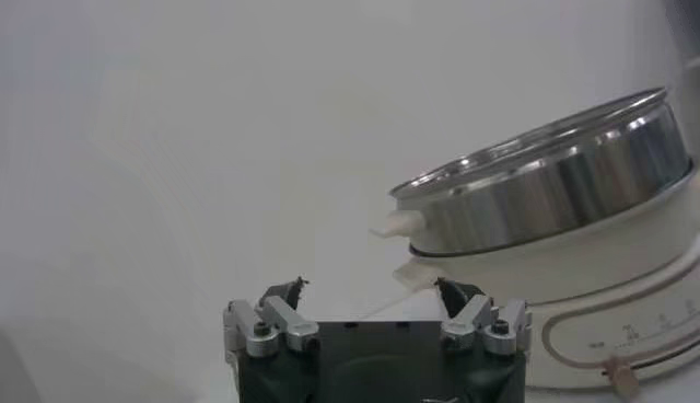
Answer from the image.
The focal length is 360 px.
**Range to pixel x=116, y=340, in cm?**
Estimated at 57.4 cm.

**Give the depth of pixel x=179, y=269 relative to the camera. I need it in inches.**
Its depth is about 22.4 in.

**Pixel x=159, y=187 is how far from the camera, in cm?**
It's about 54.9 cm away.

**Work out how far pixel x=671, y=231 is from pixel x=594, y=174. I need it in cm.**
Just about 7.4 cm.

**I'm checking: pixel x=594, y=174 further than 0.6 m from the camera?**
No.

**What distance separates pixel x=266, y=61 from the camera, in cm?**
Looks like 56.7 cm.

